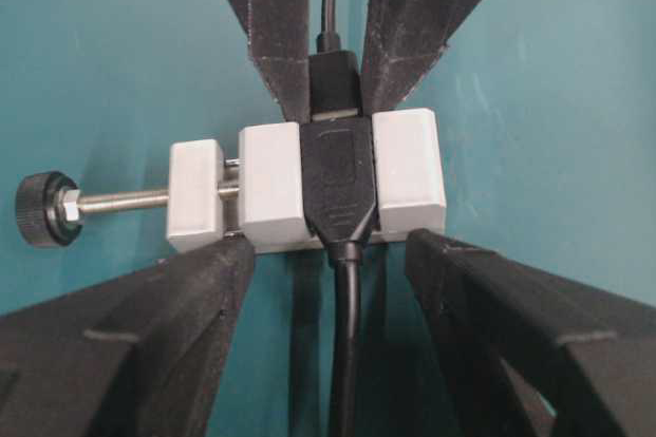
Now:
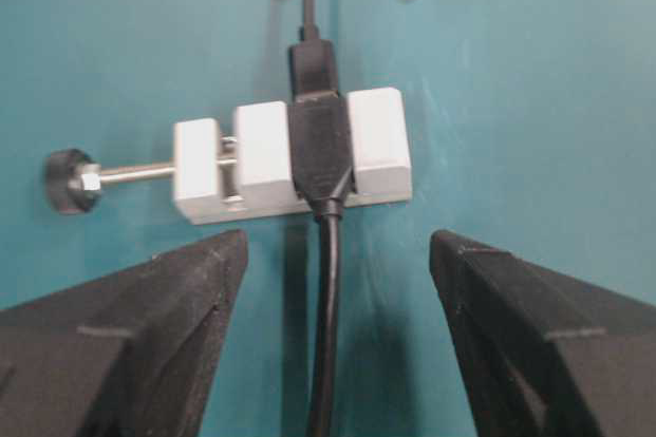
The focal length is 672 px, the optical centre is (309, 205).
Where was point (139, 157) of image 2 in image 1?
[129, 182]
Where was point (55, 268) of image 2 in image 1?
hidden
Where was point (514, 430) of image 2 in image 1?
on the gripper
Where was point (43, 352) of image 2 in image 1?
on the gripper
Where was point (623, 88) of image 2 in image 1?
out of view
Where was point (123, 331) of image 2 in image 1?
on the gripper
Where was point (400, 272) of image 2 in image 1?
hidden
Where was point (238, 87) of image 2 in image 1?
[245, 102]
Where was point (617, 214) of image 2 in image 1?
out of view
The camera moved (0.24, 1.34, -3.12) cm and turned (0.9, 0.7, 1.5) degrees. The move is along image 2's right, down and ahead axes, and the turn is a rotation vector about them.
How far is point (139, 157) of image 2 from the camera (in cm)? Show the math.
Same point in image 1: (129, 182)
Lens distortion: small
Without the rotation = (129, 182) rotated by (-0.9, -0.7, -1.5) degrees = (120, 197)
Parallax in y = 197 - 157 = 40 px
Pixels from centre = 197 - 205 = -8 px
Depth = (focal length * move down - pixels from centre * move ahead) / parallax = (672 * 1.34 - (-8) * (-3.12)) / 40 = (900.48 - 24.96) / 40 = 875.52 / 40 = 21.9 cm
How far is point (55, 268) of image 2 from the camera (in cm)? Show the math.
Same point in image 1: hidden, so can't triangulate
Depth ~ 20.7 cm
